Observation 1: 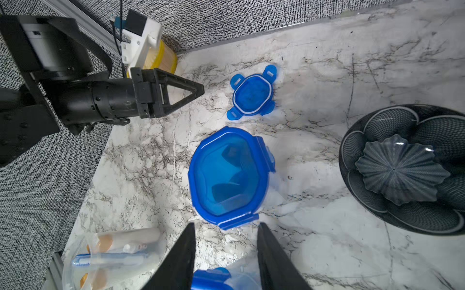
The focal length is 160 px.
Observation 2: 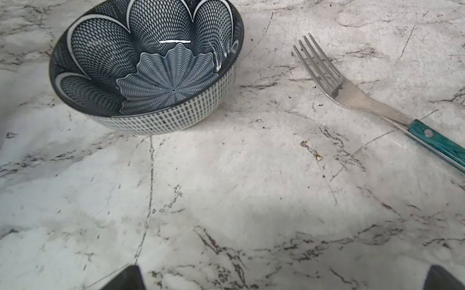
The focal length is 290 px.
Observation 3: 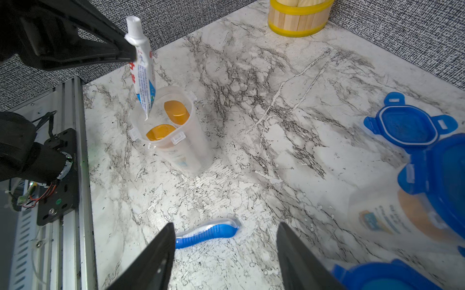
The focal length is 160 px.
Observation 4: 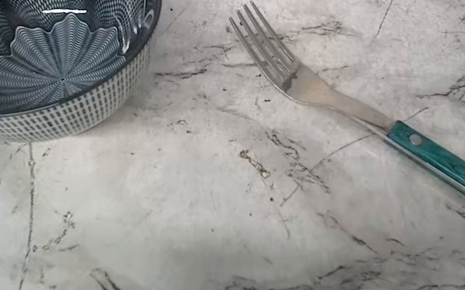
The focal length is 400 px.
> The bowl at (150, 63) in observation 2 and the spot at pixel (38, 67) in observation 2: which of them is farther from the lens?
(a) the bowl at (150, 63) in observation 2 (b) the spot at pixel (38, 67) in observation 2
(b) the spot at pixel (38, 67) in observation 2
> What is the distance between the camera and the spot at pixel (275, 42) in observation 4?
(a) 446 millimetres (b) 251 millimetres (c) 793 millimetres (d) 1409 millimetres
(b) 251 millimetres
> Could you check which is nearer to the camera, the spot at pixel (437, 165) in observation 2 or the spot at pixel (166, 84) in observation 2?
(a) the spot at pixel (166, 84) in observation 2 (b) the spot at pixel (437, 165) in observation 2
(b) the spot at pixel (437, 165) in observation 2
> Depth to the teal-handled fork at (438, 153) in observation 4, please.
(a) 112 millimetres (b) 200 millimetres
(b) 200 millimetres
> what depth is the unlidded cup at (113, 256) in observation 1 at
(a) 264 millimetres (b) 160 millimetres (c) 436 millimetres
(a) 264 millimetres
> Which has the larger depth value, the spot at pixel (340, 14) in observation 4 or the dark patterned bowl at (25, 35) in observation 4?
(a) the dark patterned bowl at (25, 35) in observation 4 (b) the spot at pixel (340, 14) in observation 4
(b) the spot at pixel (340, 14) in observation 4
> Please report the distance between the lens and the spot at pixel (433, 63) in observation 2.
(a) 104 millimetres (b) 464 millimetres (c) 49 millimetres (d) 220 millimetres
(d) 220 millimetres
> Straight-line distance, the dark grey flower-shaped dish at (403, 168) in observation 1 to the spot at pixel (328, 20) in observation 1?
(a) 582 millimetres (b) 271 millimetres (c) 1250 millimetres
(b) 271 millimetres
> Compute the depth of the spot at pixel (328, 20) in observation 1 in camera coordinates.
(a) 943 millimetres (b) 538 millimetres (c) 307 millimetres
(c) 307 millimetres
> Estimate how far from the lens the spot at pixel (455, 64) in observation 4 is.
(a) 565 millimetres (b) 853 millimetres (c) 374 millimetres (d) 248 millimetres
(d) 248 millimetres
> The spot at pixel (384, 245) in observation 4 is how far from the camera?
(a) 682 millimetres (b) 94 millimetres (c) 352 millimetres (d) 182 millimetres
(d) 182 millimetres
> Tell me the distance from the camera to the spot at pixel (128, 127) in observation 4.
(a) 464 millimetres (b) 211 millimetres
(b) 211 millimetres
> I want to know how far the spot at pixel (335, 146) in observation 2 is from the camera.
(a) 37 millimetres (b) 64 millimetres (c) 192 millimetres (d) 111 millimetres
(c) 192 millimetres
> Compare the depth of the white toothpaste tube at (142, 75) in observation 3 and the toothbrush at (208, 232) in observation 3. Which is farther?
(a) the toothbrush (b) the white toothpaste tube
(a) the toothbrush
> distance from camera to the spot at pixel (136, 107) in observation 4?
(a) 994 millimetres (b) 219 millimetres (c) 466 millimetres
(b) 219 millimetres
